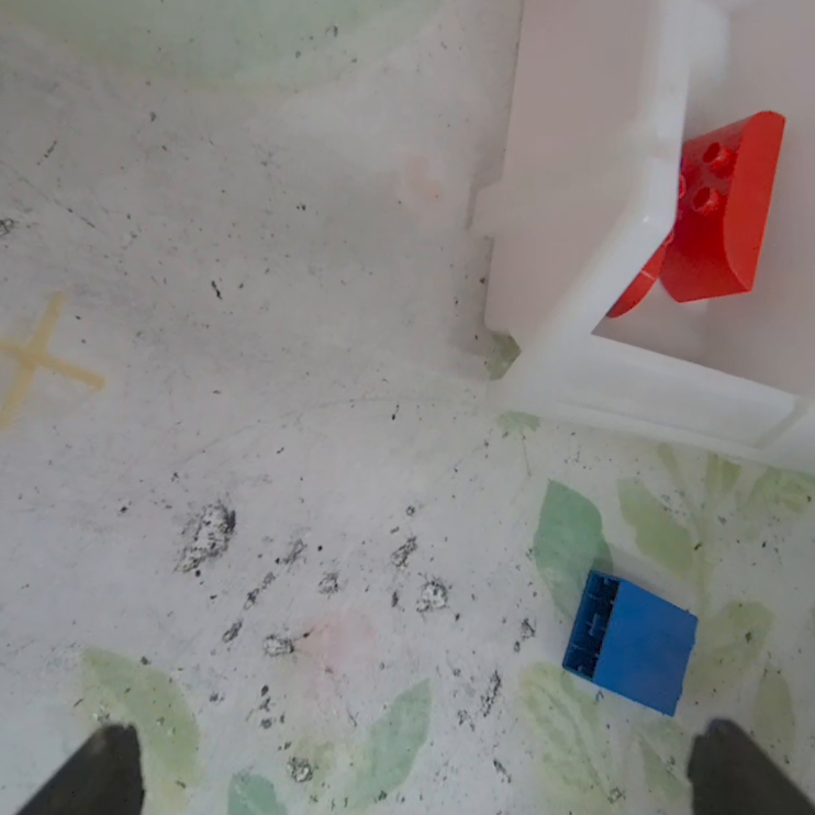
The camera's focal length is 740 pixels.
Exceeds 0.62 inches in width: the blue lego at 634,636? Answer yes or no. Yes
